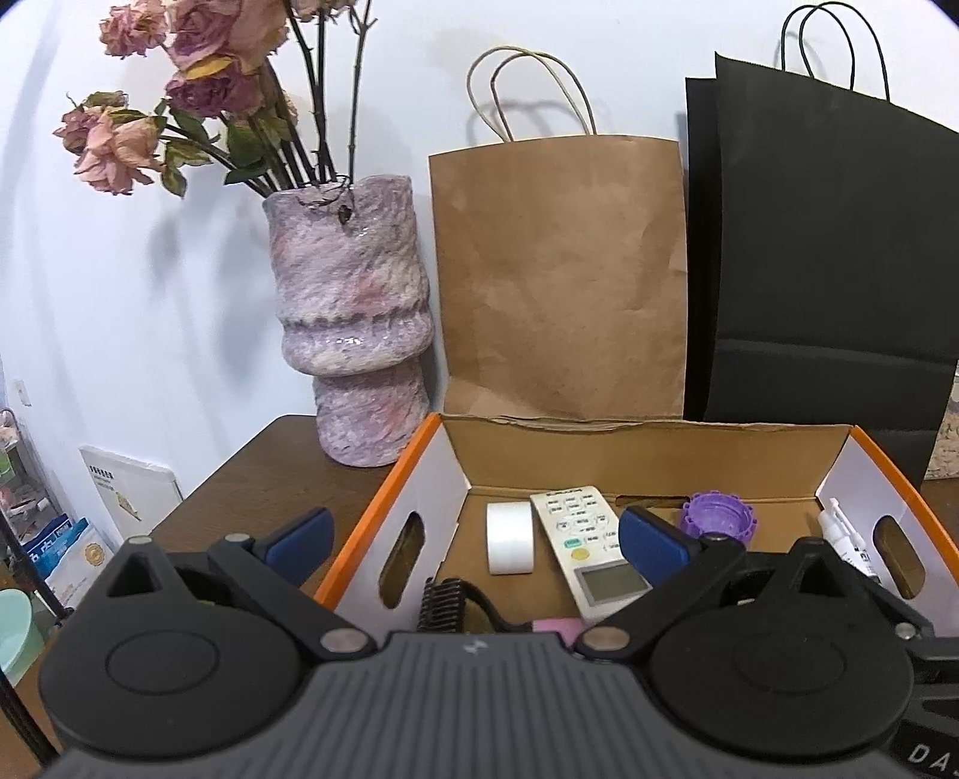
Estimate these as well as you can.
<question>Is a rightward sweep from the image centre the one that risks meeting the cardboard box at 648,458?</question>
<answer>Yes</answer>
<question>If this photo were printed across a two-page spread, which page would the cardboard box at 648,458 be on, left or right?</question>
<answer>Right</answer>
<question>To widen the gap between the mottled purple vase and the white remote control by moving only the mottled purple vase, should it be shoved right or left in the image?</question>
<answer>Left</answer>
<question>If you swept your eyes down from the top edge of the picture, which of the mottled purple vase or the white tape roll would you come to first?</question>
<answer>The mottled purple vase</answer>
